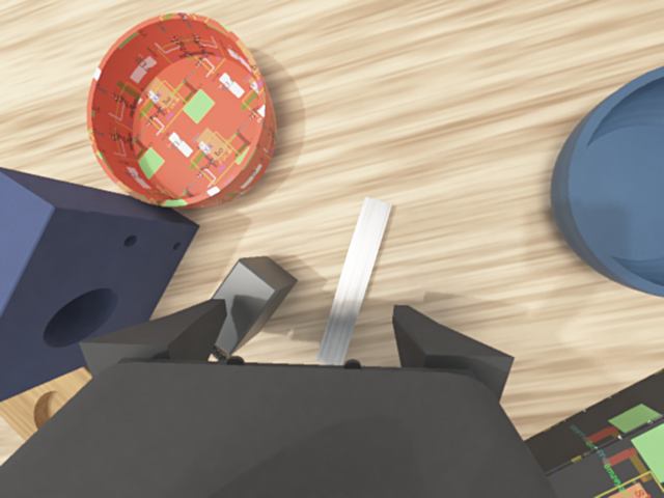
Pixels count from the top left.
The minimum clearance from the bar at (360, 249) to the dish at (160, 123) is 6.6 cm.
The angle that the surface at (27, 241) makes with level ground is 0°.
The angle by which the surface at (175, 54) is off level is 80°.
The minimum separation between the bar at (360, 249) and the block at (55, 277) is 10.3 cm.
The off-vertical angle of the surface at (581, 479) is 90°.
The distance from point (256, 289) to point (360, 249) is 6.6 cm.
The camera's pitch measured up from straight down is 7°.
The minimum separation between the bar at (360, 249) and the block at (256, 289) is 2.6 cm.
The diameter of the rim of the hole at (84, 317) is 3.4 cm.
